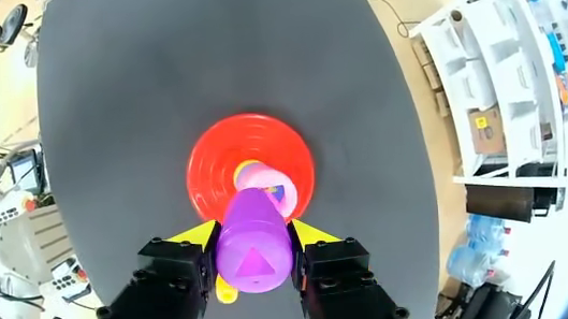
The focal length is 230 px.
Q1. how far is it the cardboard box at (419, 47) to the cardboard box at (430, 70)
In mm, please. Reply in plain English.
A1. Around 169 mm.

